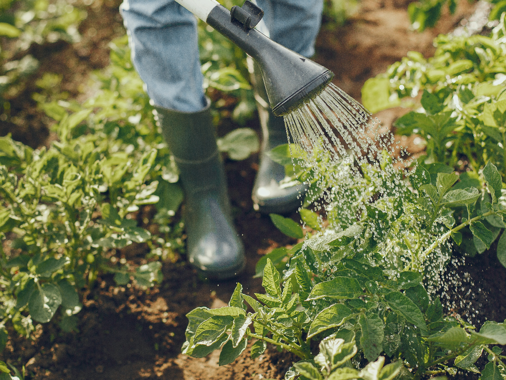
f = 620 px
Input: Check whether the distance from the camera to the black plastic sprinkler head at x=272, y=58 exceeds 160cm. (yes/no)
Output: No
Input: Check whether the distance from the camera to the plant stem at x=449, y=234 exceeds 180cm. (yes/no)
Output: No
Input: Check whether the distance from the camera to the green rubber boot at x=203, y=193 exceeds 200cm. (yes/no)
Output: No
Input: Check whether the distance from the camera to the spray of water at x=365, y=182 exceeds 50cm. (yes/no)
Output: Yes
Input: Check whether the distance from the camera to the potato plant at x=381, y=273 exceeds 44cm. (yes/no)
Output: Yes
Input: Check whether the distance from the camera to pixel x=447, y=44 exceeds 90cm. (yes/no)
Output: Yes
